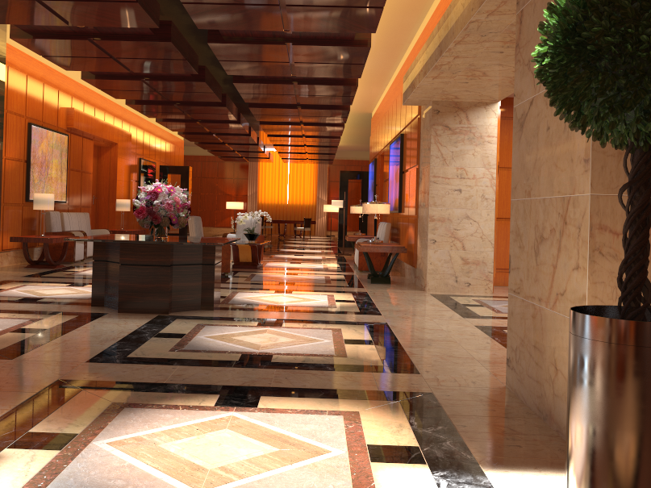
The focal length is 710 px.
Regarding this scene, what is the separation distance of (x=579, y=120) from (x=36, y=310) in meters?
6.21

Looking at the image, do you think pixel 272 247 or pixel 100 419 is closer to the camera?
pixel 100 419

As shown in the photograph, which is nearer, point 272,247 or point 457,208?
point 457,208

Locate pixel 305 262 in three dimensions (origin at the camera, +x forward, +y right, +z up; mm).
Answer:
(15544, -440, -399)

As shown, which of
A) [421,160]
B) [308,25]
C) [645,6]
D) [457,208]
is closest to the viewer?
[645,6]

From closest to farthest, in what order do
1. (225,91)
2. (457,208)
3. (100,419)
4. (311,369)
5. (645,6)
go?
1. (645,6)
2. (100,419)
3. (311,369)
4. (457,208)
5. (225,91)

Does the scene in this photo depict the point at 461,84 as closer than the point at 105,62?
Yes

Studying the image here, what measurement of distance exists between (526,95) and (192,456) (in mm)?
2818

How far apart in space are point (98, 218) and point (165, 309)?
12.0 meters

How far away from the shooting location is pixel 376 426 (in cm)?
368

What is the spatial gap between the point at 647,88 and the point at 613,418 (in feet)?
3.14

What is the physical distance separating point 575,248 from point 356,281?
26.8 ft

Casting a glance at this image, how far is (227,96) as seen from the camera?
15.2 metres

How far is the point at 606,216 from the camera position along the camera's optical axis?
3.32m

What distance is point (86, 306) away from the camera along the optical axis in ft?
25.1

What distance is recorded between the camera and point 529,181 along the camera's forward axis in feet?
13.9

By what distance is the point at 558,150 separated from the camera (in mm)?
3738

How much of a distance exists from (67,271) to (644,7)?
10.9m

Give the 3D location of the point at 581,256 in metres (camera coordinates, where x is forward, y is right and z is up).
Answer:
(3.40, 1.20, -0.05)

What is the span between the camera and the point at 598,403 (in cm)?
219

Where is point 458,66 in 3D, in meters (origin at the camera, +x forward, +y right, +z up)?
(7.85, 1.47, 1.96)

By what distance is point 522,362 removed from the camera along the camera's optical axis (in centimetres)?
432

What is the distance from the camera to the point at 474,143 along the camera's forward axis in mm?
10229
